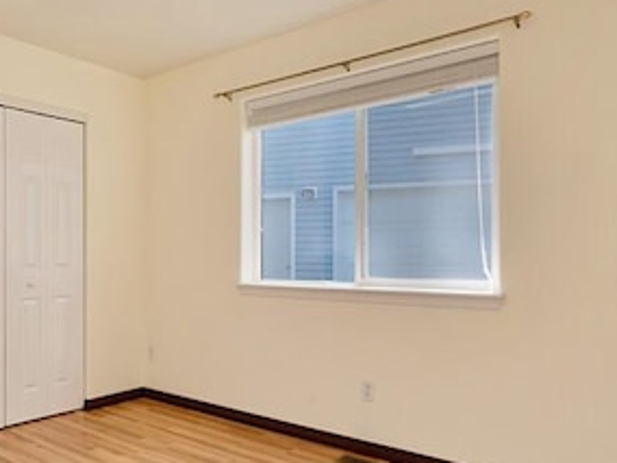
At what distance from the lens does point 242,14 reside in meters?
3.50

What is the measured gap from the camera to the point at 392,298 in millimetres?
3376

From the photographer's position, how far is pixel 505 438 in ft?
10.0

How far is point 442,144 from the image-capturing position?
3.38m

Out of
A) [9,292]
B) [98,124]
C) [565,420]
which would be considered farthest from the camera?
[98,124]

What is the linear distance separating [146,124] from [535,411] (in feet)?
11.1

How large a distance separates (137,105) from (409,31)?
2.27 meters

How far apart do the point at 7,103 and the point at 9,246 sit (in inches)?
38.3

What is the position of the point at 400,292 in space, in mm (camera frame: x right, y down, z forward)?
(461, 344, 3337)

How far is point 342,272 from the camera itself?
145 inches

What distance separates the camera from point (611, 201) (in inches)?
114

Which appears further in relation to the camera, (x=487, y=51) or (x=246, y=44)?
(x=246, y=44)

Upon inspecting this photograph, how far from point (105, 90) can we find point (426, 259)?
106 inches

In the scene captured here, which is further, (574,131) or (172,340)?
(172,340)

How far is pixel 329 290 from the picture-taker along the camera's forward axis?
360 cm

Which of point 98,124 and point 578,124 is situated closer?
point 578,124

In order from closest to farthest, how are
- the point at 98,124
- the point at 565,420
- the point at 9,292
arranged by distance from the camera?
the point at 565,420
the point at 9,292
the point at 98,124

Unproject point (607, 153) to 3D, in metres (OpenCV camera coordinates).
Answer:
(1.26, -0.34, 2.91)

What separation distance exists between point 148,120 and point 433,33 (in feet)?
7.72

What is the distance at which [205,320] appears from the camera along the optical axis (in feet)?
13.6

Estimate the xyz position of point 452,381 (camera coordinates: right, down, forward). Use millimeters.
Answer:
(703, 792, 3188)

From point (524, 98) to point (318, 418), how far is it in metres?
2.11

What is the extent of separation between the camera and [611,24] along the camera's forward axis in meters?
2.92
